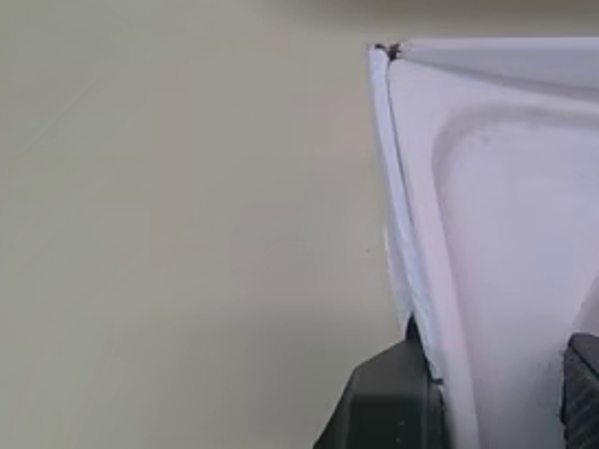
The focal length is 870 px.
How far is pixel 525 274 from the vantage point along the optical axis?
0.319ft

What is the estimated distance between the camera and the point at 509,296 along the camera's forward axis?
0.315ft

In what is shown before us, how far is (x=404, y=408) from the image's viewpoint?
0.073m

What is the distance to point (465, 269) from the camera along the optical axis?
0.320ft

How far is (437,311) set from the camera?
0.091 meters

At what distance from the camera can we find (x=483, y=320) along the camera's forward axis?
0.094 meters

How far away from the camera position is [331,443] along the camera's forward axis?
0.072 metres

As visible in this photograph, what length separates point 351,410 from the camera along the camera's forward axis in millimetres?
74

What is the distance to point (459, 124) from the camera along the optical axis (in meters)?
0.107
